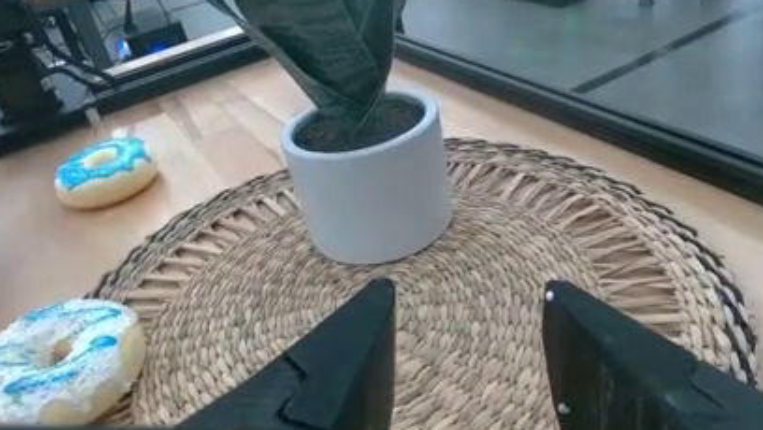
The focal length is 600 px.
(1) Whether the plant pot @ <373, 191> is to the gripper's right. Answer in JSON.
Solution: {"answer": false}
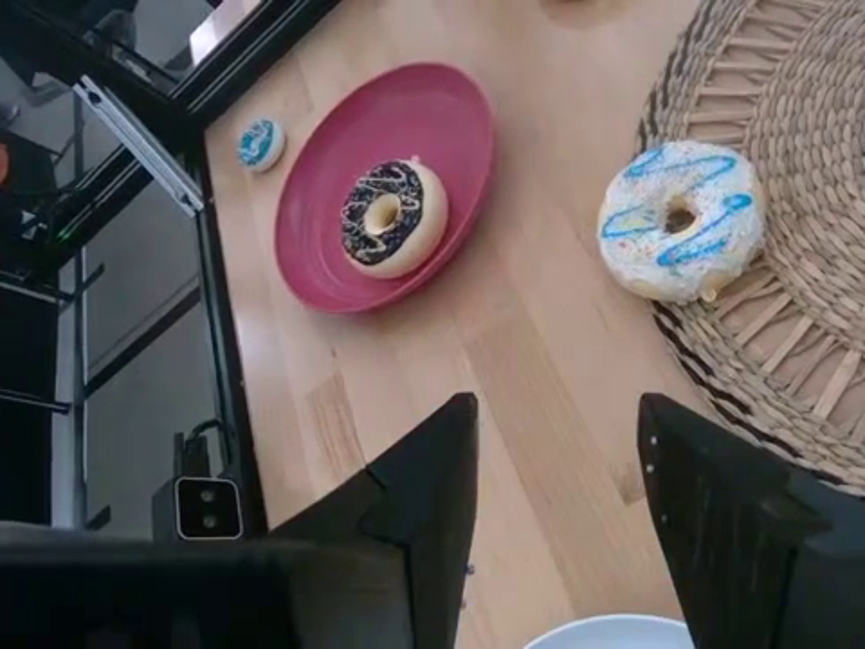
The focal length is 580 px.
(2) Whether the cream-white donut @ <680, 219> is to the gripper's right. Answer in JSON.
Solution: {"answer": true}
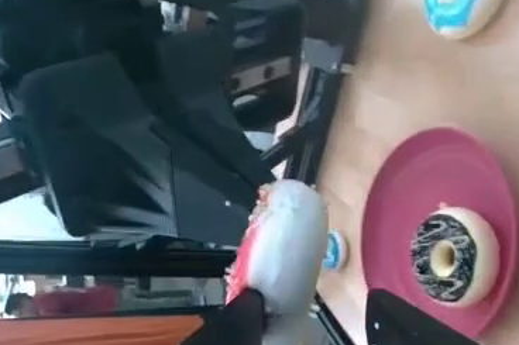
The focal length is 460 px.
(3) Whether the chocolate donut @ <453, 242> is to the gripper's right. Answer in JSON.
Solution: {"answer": true}
